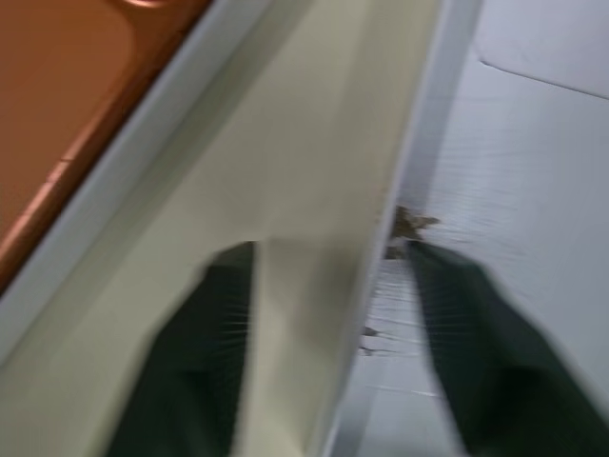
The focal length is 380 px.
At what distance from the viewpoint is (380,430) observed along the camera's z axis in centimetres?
10.1

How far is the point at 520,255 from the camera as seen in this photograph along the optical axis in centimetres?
11.1

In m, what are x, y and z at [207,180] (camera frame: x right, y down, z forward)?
(-0.026, -0.014, 0.108)

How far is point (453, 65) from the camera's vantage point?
0.360 feet

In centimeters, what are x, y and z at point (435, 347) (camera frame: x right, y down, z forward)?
(3.0, 2.6, 8.2)

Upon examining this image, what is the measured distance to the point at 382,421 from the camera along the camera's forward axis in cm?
10.1

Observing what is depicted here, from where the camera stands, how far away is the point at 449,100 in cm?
11.0

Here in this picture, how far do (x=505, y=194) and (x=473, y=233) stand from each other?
1.5 cm

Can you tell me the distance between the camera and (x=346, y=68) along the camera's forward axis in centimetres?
11.0

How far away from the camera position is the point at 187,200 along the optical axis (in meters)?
0.11

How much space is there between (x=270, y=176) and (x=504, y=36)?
0.08 m

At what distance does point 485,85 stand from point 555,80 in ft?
0.07

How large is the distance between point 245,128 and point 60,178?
49 mm

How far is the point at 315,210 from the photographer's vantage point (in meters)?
0.11

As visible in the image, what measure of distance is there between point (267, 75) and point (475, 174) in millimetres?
68

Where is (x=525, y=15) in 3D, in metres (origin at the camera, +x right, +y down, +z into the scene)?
(0.068, -0.064, 0.111)

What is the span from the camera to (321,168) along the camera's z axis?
0.358 feet

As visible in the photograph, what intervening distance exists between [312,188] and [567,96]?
0.08m
